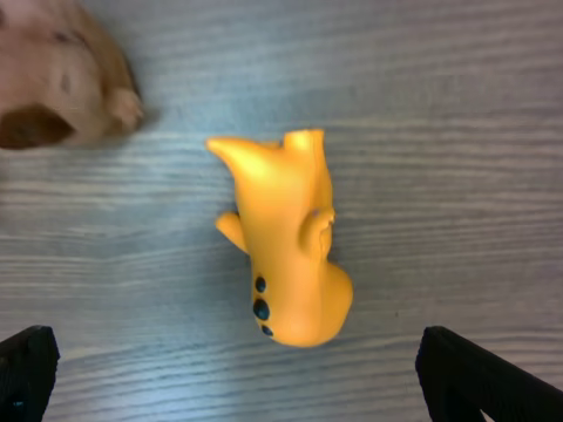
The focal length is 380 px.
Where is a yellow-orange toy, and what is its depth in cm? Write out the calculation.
Location: (279, 227)
Opposite edges: (263, 144), (301, 346)
Size in the image = sqrt((301 - 263)^2 + (346 - 144)^2) = 206 px
Real size ≈ 12.5 cm
Depth = focal length * real size / size in the image = 380 * 12.5 / 206 = 23.1 cm
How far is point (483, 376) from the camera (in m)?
0.07
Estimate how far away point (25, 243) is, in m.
0.29
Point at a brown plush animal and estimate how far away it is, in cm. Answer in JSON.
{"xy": [42, 81], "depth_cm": 17.9}
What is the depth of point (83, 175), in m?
0.28
